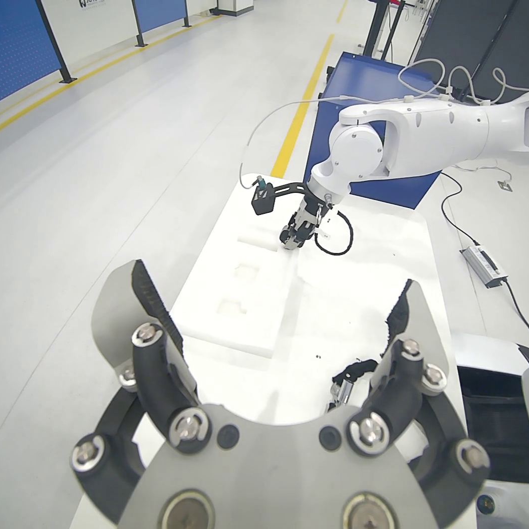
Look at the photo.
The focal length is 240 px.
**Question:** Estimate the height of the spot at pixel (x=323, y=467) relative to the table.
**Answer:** 39.4 centimeters

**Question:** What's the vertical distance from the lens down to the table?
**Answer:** 46.3 centimeters

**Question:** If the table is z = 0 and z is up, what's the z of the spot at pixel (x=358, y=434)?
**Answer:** 39.5 centimeters

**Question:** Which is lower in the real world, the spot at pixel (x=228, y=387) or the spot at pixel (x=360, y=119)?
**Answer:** the spot at pixel (x=228, y=387)

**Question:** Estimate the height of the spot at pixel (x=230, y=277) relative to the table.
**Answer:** 3.3 centimeters

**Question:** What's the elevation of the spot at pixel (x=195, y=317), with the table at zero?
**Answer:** 3.7 centimeters

